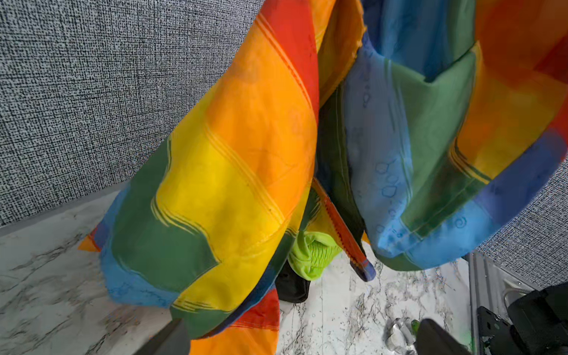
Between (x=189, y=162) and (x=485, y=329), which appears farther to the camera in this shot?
(x=485, y=329)

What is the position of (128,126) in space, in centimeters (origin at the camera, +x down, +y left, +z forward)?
(-9.4, 30.8, 52.5)

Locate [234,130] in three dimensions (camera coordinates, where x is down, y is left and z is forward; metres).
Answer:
(-0.023, 0.026, 0.136)

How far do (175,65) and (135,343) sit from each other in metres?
0.575

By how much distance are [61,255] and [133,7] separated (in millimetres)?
382

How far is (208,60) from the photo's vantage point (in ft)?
2.010

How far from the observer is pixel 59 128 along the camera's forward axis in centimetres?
43.6

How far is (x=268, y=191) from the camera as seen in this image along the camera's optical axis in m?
0.145

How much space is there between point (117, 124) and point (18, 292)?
0.286m

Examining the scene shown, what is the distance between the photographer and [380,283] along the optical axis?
0.495m

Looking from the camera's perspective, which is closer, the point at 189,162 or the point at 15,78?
the point at 189,162

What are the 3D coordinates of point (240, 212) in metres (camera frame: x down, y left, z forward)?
(0.020, 0.025, 0.152)

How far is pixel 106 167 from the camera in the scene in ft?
1.696

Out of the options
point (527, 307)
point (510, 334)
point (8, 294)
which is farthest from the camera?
point (510, 334)

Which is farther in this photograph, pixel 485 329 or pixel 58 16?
pixel 485 329

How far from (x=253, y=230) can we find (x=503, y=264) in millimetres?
850

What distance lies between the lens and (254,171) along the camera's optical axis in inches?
5.62

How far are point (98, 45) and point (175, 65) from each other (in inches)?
5.60

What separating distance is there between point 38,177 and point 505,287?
3.306 ft

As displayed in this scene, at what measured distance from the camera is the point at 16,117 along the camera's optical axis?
38.9 cm

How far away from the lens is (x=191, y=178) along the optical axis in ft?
0.489

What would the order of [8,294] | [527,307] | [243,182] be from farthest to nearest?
[527,307]
[8,294]
[243,182]

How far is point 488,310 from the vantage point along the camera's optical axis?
1.649 feet
